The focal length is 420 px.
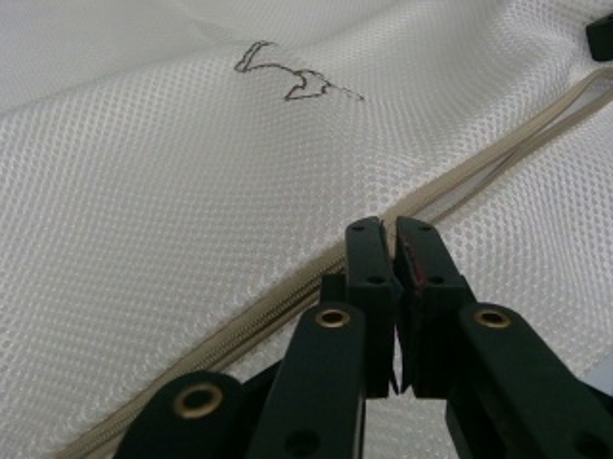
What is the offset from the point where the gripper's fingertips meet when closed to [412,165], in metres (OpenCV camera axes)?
(0.024, -0.034, 0.059)

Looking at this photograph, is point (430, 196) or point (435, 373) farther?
point (430, 196)

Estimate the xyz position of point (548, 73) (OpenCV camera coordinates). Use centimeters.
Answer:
(12.5, -8.1, 20.3)

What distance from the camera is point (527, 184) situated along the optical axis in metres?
0.172

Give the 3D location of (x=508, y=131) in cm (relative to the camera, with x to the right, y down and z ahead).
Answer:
(9.5, -4.6, 18.7)

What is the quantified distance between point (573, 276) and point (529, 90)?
0.096 metres

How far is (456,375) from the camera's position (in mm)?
73

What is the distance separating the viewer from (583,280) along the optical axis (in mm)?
161

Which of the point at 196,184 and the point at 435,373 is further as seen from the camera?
the point at 196,184

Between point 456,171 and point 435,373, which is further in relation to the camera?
point 456,171

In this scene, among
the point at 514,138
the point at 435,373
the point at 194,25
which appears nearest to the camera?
the point at 435,373

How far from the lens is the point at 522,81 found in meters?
0.198

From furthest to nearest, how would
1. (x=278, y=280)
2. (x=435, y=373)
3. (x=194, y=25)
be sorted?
(x=194, y=25) > (x=278, y=280) > (x=435, y=373)

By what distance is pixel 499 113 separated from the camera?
0.189 metres

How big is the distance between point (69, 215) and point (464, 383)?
0.193m

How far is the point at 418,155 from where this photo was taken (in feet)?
0.572

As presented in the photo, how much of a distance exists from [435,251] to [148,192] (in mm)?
157

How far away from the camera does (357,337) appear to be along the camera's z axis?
6.7cm

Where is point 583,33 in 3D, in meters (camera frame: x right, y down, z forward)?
(0.157, -0.111, 0.220)

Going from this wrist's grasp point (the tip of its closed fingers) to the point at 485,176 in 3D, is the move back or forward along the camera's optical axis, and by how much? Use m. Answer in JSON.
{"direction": "forward", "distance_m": 0.069}

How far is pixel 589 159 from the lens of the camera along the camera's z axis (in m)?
0.185

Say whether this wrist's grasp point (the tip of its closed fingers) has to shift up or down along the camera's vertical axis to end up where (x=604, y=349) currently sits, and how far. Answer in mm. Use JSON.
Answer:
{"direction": "down", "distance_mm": 39}

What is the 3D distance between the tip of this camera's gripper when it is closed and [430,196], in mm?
65

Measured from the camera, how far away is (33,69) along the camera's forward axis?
0.284m

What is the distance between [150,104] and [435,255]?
189 millimetres

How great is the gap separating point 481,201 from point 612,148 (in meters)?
0.088

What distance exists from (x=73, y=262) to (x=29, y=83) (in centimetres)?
15.5
